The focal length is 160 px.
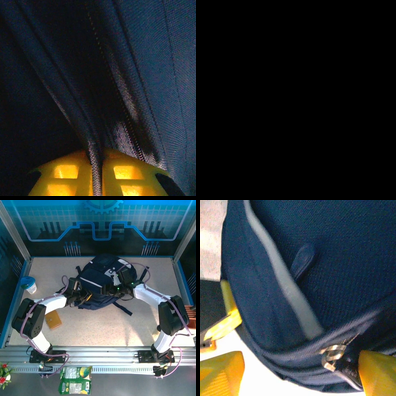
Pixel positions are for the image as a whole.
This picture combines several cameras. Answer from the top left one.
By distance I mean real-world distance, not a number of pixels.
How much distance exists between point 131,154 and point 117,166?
0.026 meters

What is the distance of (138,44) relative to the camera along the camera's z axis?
0.072m

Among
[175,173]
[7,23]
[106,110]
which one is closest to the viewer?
[7,23]

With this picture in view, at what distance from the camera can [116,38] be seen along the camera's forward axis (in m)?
0.068

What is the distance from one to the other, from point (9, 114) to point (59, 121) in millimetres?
23

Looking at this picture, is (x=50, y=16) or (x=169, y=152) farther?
(x=169, y=152)

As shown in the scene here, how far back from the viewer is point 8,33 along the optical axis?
6.4cm

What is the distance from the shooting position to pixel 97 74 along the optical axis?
7.8cm

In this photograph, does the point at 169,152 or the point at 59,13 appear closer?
the point at 59,13

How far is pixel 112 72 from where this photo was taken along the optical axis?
2.98 inches

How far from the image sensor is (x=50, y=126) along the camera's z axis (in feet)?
0.257

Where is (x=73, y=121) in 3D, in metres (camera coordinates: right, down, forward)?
(-0.011, 0.011, 0.074)

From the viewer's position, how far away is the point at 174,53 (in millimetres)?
84

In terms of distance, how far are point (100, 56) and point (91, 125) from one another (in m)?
0.032

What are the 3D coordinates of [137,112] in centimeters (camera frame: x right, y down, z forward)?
(2.0, 0.7, 8.2)

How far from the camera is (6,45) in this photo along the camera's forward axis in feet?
0.215
